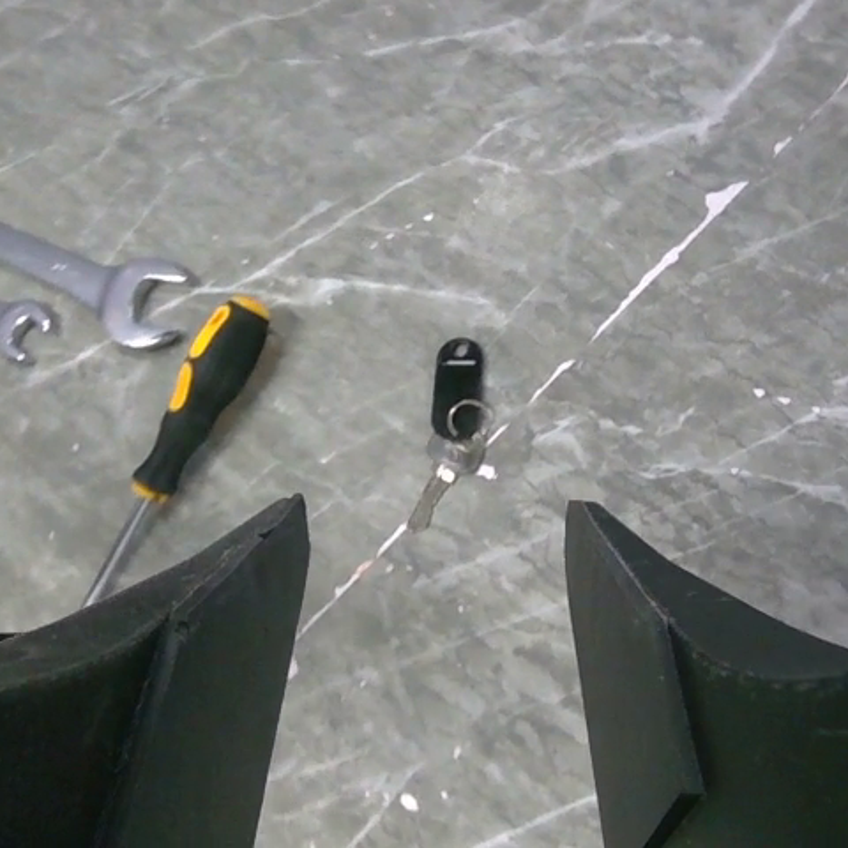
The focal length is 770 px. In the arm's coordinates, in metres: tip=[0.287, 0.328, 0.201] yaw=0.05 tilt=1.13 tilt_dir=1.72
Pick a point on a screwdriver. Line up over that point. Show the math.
Screwdriver: at (225, 348)
Spot straight below the gripper: (541, 570)
Error right in the picture ≈ -0.138 m
Error up in the picture ≈ 0.098 m
Picture right, in the arm's axes = (cos(yaw), sin(yaw)) = (cos(0.05), sin(0.05)) = (0.999, 0.050)
Picture up, in the arm's axes = (-sin(yaw), cos(yaw)) = (-0.050, 0.999)
Move = error right × picture right + error up × picture up = -0.138 × (0.999, 0.050) + 0.098 × (-0.050, 0.999) = (-0.143, 0.091) m
New position = tip + move = (0.287, 0.328) + (-0.143, 0.091) = (0.144, 0.419) m
Distance to move = √((-0.143)² + 0.091²) = 0.169 m
Lined up already (within 0.02 m)? 0.169 ≥ 0.02, so no
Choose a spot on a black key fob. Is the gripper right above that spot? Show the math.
Black key fob: at (460, 357)
Spot straight below the gripper: (541, 570)
Error right in the picture ≈ -0.035 m
Error up in the picture ≈ 0.096 m
Picture right, in the arm's axes = (cos(yaw), sin(yaw)) = (cos(0.05), sin(0.05)) = (0.999, 0.050)
Picture up, in the arm's axes = (-sin(yaw), cos(yaw)) = (-0.050, 0.999)
Move = error right × picture right + error up × picture up = -0.035 × (0.999, 0.050) + 0.096 × (-0.050, 0.999) = (-0.040, 0.094) m
New position = tip + move = (0.287, 0.328) + (-0.040, 0.094) = (0.247, 0.422) m
Distance to move = √((-0.040)² + 0.094²) = 0.102 m
Lined up (within 0.02 m)? 0.102 ≥ 0.02, so no
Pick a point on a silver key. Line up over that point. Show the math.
Silver key: at (454, 454)
Spot straight below the gripper: (541, 570)
Error right in the picture ≈ -0.038 m
Error up in the picture ≈ 0.051 m
Picture right, in the arm's axes = (cos(yaw), sin(yaw)) = (cos(0.05), sin(0.05)) = (0.999, 0.050)
Picture up, in the arm's axes = (-sin(yaw), cos(yaw)) = (-0.050, 0.999)
Move = error right × picture right + error up × picture up = -0.038 × (0.999, 0.050) + 0.051 × (-0.050, 0.999) = (-0.041, 0.049) m
New position = tip + move = (0.287, 0.328) + (-0.041, 0.049) = (0.246, 0.377) m
Distance to move = √((-0.041)² + 0.049²) = 0.064 m
Lined up already (within 0.02 m)? 0.064 ≥ 0.02, so no
